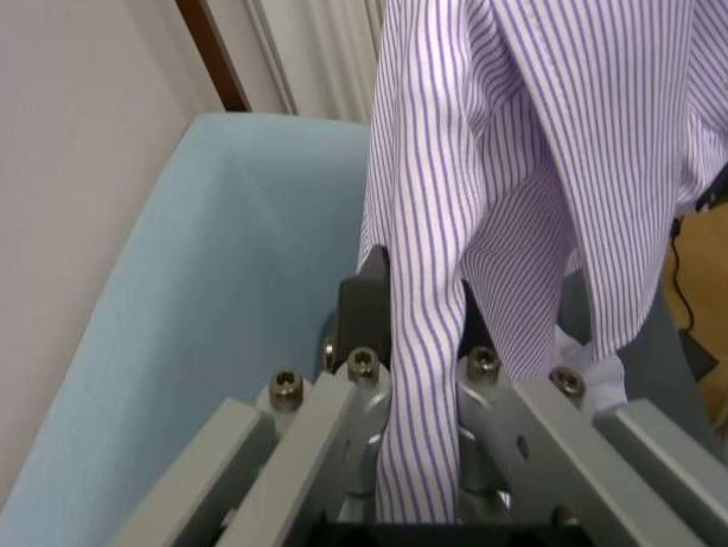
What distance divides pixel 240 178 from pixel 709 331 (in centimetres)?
112.7

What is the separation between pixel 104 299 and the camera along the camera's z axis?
452 mm

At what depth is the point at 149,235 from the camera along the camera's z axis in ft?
1.67

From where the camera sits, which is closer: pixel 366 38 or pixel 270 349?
pixel 270 349

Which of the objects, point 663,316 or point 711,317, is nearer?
point 663,316

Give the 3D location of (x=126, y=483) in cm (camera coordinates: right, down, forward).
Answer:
(-22.8, 15.1, 36.1)

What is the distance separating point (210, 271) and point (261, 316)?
0.12 metres

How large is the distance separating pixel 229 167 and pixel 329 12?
1.894ft

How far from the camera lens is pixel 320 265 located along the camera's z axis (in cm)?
74.9

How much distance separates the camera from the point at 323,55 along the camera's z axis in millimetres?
1083

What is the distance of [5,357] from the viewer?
35.7 cm

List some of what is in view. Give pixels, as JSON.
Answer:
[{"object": "striped fabric", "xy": [480, 165]}]

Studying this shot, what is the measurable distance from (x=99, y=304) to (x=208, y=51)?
36.1 cm

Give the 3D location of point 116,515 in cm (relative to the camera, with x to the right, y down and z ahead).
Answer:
(-22.7, 16.7, 34.6)

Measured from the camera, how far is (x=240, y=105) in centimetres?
69.6

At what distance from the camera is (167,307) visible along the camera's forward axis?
0.47 meters

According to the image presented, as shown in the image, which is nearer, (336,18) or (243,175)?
(243,175)

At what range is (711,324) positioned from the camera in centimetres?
95.9
